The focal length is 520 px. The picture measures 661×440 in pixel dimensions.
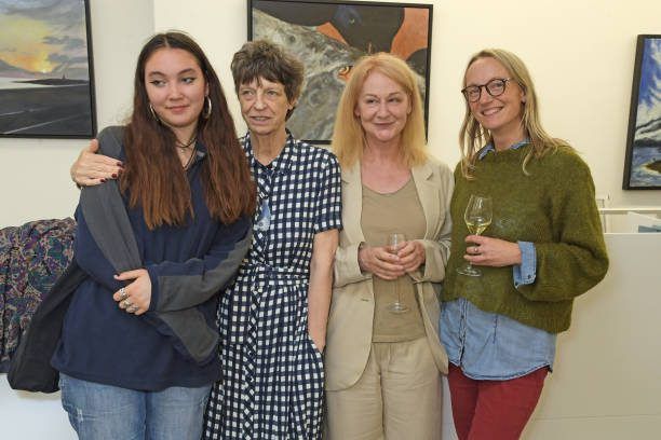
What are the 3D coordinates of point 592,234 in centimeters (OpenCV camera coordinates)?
(73, 4, 146)

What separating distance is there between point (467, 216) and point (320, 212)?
443 mm

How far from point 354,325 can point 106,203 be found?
2.66ft

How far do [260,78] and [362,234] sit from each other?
572mm

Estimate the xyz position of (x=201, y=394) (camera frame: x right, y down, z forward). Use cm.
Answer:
(-36, 49, 147)

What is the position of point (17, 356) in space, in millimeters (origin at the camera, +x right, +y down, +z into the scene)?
(-873, 381, 1458)

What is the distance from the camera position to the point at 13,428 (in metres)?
1.96

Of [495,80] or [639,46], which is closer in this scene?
[495,80]

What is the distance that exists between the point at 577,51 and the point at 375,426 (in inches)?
113

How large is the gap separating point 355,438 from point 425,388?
10.6 inches

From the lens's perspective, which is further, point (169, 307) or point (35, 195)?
point (35, 195)

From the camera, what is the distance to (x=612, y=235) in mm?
1949

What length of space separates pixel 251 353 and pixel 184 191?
55 centimetres

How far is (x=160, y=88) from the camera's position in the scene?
138 cm

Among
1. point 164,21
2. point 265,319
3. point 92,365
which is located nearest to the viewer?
point 92,365

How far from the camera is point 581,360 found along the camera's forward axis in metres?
2.05

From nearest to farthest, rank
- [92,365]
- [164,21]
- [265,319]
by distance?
[92,365], [265,319], [164,21]

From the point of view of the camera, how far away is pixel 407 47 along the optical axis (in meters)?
3.24

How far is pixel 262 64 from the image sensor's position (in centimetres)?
154

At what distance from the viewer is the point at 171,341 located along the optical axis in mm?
1385

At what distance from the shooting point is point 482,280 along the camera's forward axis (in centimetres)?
160

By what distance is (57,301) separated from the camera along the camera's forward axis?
4.59 feet

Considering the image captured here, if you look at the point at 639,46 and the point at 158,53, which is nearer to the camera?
the point at 158,53
